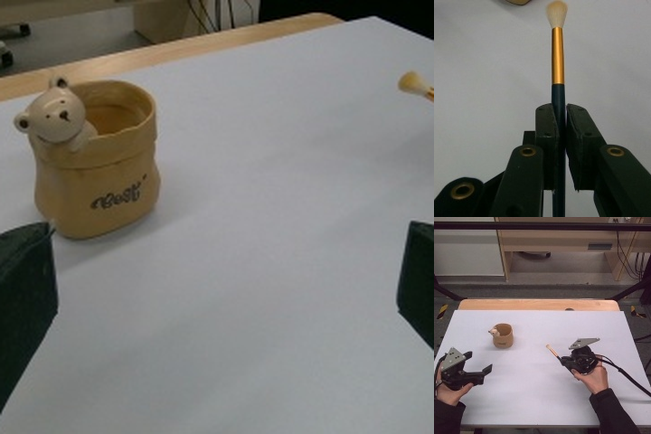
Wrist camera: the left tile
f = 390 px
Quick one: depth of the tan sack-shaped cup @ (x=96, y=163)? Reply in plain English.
Around 22.1 cm.

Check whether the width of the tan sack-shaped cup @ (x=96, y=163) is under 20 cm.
yes

